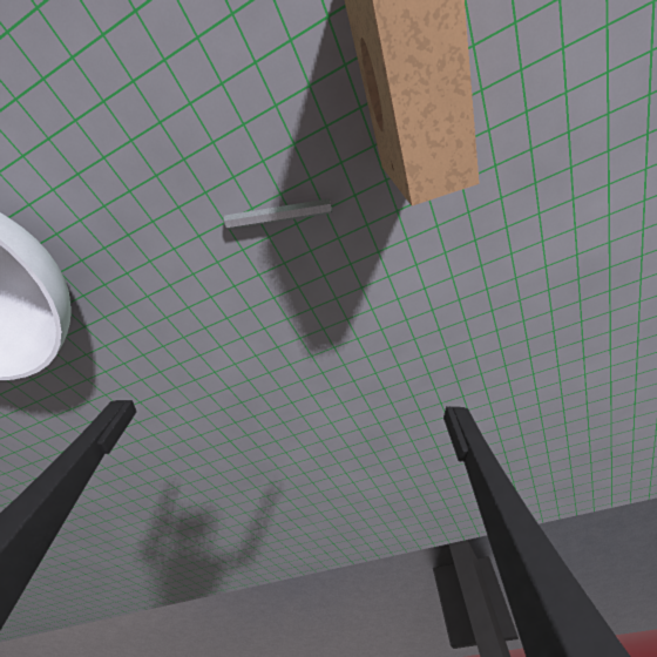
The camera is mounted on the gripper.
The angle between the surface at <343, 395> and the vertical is 90 degrees.
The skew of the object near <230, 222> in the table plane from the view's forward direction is 83 degrees.
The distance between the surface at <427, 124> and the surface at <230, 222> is 13.7 centimetres.
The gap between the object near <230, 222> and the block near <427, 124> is 3.6 centimetres.
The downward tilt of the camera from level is 55 degrees.
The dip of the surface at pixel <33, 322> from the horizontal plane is 42 degrees.
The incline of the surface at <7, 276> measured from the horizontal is 0 degrees.
